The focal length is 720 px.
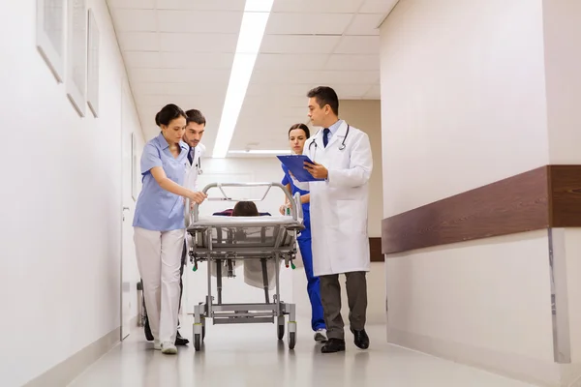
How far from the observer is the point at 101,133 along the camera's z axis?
4953 mm

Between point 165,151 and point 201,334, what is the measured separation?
1.30 metres

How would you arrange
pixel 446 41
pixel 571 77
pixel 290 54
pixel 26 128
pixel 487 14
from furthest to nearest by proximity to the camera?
pixel 290 54 → pixel 446 41 → pixel 487 14 → pixel 571 77 → pixel 26 128

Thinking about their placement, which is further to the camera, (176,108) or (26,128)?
(176,108)

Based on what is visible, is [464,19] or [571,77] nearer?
[571,77]

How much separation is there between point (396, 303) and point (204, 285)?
7463 millimetres

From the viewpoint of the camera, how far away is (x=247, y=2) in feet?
18.5

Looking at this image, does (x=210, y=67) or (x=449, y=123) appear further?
(x=210, y=67)

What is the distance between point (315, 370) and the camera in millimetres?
3688

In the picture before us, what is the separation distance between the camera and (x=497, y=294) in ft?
11.3

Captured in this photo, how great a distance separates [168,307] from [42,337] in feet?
5.99

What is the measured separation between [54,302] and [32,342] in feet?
1.47

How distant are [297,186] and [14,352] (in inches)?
113

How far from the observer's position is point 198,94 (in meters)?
8.47

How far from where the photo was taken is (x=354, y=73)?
7664mm

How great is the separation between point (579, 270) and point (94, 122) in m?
3.06

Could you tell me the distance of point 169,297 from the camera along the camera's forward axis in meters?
4.59

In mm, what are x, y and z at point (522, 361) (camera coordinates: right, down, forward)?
(1006, 729, 3135)

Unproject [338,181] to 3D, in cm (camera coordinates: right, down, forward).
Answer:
(30, -8, 449)

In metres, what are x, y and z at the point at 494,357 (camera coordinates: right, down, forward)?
(0.98, 0.79, 3.46)

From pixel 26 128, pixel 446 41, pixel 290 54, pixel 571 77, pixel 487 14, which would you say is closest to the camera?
pixel 26 128

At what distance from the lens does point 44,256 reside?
2789 millimetres

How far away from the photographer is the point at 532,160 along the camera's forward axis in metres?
3.08
